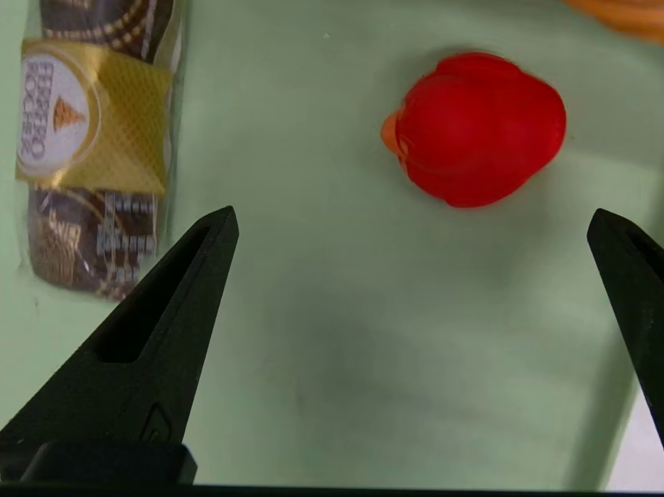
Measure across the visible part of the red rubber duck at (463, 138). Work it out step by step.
True span ~ 4.6 cm
Opposite edges: (413, 182), (534, 77)
Span in the image = sqrt((534 - 413)**2 + (182 - 77)**2) = 160 px
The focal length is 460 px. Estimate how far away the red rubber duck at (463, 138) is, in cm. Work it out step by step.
Distance = focal length * true span / span in the image = 460 * 4.6 / 160 = 13.2 cm
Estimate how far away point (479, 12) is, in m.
0.15
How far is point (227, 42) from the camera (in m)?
0.16
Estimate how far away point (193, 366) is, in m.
0.09
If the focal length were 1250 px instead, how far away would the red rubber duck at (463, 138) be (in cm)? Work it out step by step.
Distance = focal length * true span / span in the image = 1250 * 4.6 / 160 = 35.9 cm
